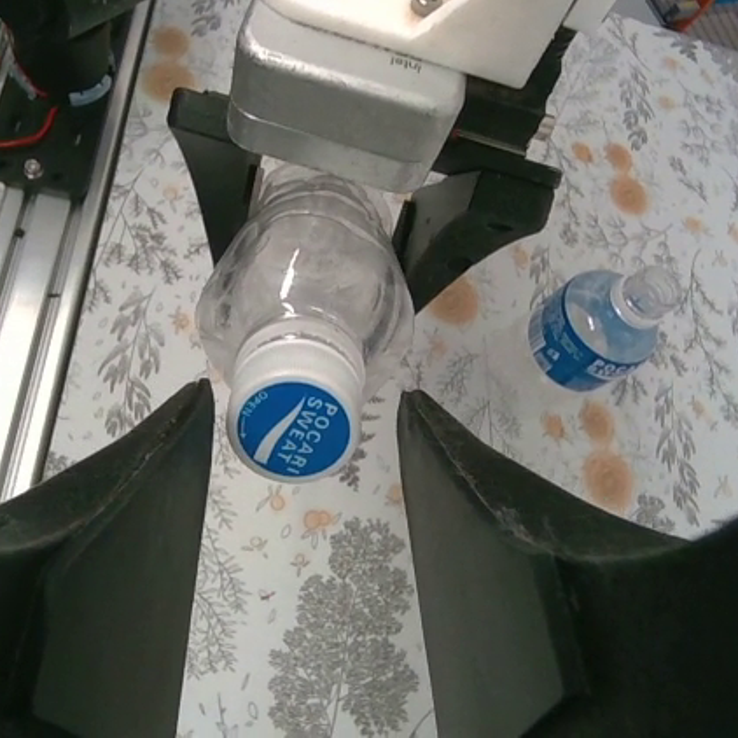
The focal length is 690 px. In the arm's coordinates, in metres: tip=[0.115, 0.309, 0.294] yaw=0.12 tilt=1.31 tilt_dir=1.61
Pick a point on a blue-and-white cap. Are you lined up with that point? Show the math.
Blue-and-white cap: pixel (296, 424)
Going straight down, the gripper lands at: (304, 404)
Offset right in the picture ≈ -0.002 m
Offset up in the picture ≈ -0.005 m
Picture right, in the arm's axes = (cos(yaw), sin(yaw)) = (cos(0.12), sin(0.12)) = (0.993, 0.120)
Picture up, in the arm's axes = (-sin(yaw), cos(yaw)) = (-0.120, 0.993)
Move = offset right * picture right + offset up * picture up = -0.002 * (0.993, 0.120) + (-0.005) * (-0.120, 0.993) = (-0.001, -0.005) m
Goal = tip + move = (0.115, 0.309) + (-0.001, -0.005) = (0.114, 0.304) m
Distance to move = sqrt((-0.001)^2 + (-0.005)^2) = 0.005 m
Lined up (within 0.02 m)? 0.005 < 0.02, so yes
